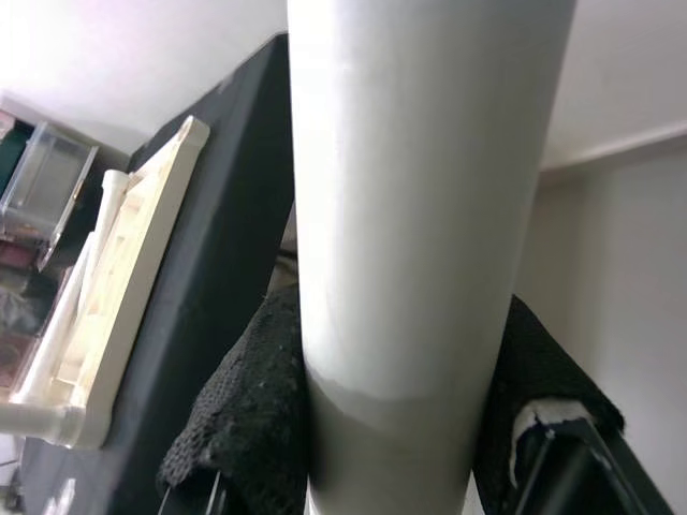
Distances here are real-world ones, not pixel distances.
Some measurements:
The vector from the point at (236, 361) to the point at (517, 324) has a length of 4 centimetres.
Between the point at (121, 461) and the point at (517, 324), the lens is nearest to the point at (517, 324).
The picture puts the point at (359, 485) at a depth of 7 centimetres.
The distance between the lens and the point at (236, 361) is 6 centimetres.
